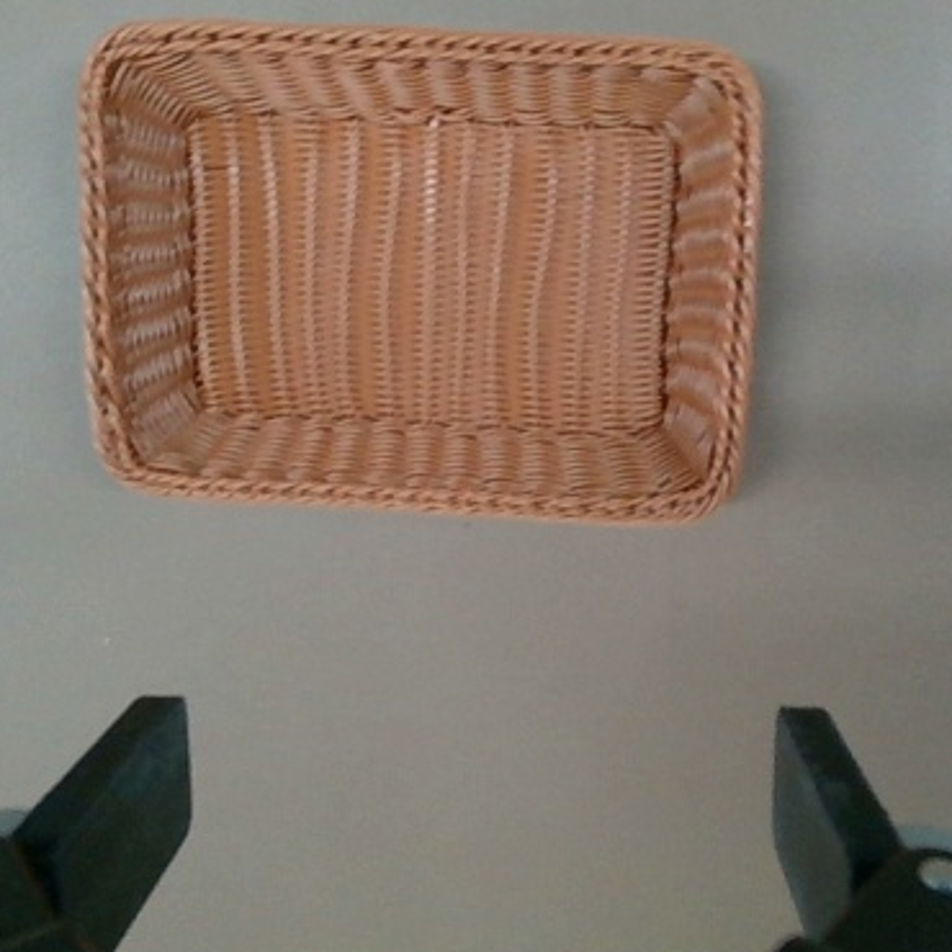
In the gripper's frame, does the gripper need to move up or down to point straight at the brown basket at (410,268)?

up

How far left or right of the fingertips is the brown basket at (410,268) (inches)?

2.6in left

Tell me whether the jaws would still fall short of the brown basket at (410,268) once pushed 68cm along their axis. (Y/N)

N

